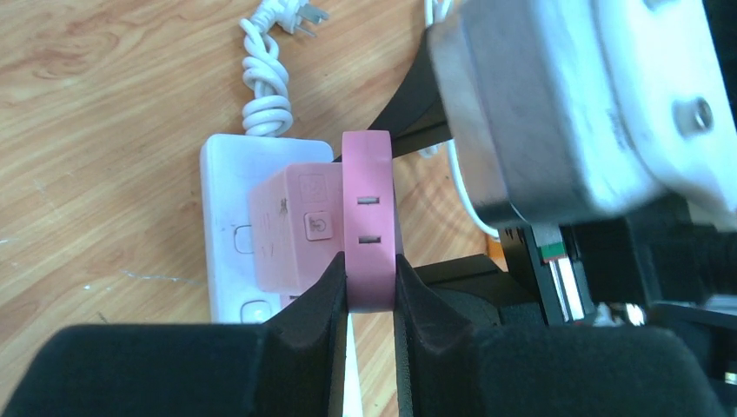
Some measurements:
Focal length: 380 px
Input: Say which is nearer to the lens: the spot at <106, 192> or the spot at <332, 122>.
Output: That would be the spot at <106, 192>.
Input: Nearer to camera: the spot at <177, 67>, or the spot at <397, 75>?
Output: Pretty sure it's the spot at <177, 67>.
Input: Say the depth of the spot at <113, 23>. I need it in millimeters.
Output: Estimated at 215 millimetres.
